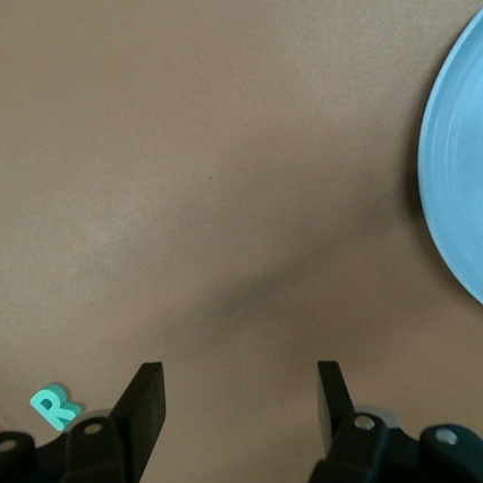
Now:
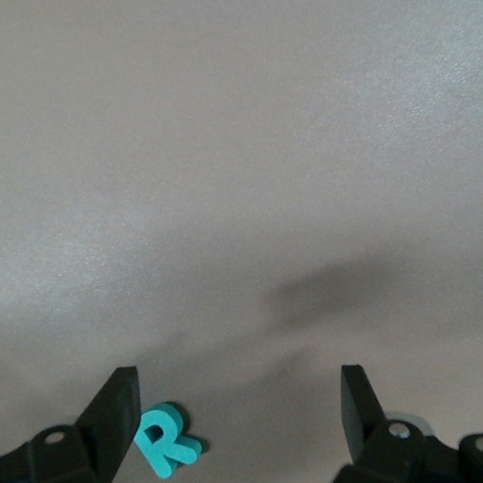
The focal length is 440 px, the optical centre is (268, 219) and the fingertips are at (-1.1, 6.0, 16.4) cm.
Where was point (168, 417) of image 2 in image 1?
[51, 392]
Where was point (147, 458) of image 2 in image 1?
[47, 419]
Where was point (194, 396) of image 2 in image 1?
[68, 376]
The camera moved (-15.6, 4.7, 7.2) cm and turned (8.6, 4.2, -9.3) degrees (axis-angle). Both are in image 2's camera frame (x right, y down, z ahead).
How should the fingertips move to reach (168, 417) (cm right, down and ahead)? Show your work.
Match in image 1: (51, 392)
Lens distortion: small
Without the rotation = (51, 392) rotated by (-8.6, -4.2, 9.3) degrees = (-42, 437)
Shift in x = -42 - 168 = -210 px
Pixels from centre = -42 - 268 = -310 px
Depth = (focal length * move right - pixels from centre * move ahead) / shift = (440 * (-15.6) - (-310) * 7.2) / (-210) = (-6864 - (-2232)) / (-210) = -4632 / (-210) = 22.1 cm
Right of the camera = (x - centre x) * depth / focal length = (168 - 268) * 22.1 / 440 = -5.0 cm
Down from the camera = (y - centre y) * depth / focal length = (417 - 219) * 22.1 / 440 = 9.9 cm
Offset = (right, down, depth) - fingertips = (-5.0, 9.9, 22.1) - (-1.1, 6.0, 16.4) = (-3.9, 3.9, 5.7) cm
Between the fingers? no
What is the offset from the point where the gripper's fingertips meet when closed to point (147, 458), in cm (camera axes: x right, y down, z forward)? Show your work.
Match in image 1: (47, 419)
Lens distortion: small
Without the rotation = (47, 419) rotated by (-8.6, -4.2, 9.3) degrees = (-55, 469)
Shift in x = -55 - 147 = -202 px
Pixels from centre = -55 - 268 = -323 px
Depth = (focal length * move right - pixels from centre * move ahead) / shift = (440 * (-15.6) - (-323) * 7.2) / (-202) = (-6864 - (-2325.6)) / (-202) = -4538.4 / (-202) = 22.5 cm
Right of the camera = (x - centre x) * depth / focal length = (147 - 268) * 22.5 / 440 = -6.2 cm
Down from the camera = (y - centre y) * depth / focal length = (458 - 219) * 22.5 / 440 = 12.2 cm
Offset = (right, down, depth) - fingertips = (-6.2, 12.2, 22.5) - (-1.1, 6.0, 16.4) = (-5.1, 6.2, 6.1) cm
Between the fingers? no
